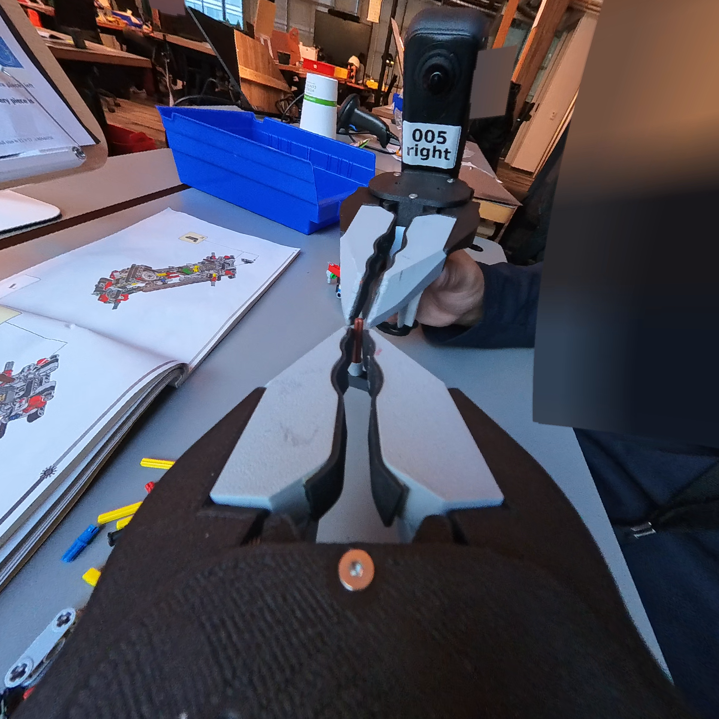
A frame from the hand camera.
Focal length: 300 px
need distance point 326,24 to point 319,55
In millimetres, please. Number only.
Answer:
1008
Okay, point 397,273 versus point 512,13: which one's closer to the camera?
Answer:
point 397,273
If I'm looking through this camera, how far away is point 489,458? In millimetres, please. Number only.
Answer:
73
Which sits closer to the camera, point 136,311 or point 319,55, in this frame?
Answer:
point 136,311
I need to know: is point 193,290 nearer the camera than point 326,24 is? True or false?
Answer:
True
Judging from the image, how far is point 512,13 from point 489,458? In millimetres, please. Number only.
Answer:
6775
